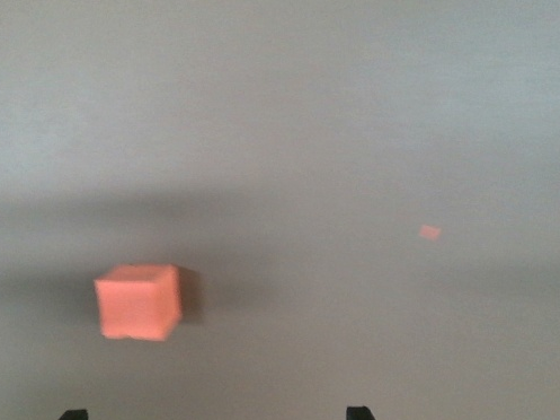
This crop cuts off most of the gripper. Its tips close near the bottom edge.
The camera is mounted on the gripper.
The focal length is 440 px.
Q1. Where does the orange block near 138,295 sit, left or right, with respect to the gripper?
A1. Left!

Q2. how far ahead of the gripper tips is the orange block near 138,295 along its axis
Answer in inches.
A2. 9.3 in in the pointing direction.

